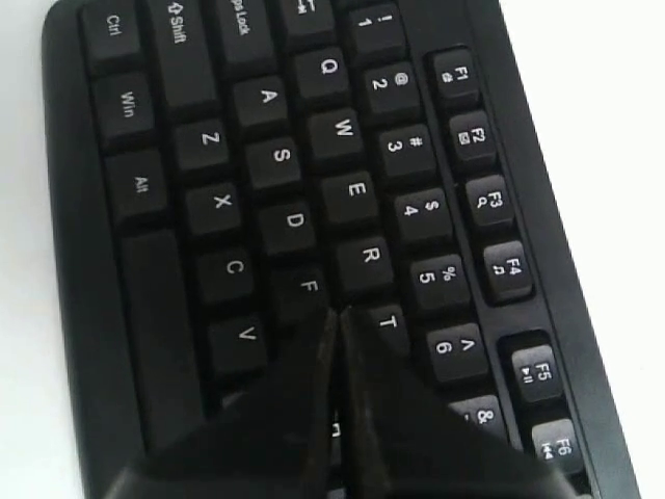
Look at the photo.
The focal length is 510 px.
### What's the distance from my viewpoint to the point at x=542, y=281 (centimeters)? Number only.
14.2

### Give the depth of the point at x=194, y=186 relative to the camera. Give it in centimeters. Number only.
14.5

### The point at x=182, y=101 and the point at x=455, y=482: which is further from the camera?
point at x=182, y=101

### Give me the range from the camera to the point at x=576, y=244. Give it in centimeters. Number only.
16.3

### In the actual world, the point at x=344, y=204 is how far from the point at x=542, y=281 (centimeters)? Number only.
5.9

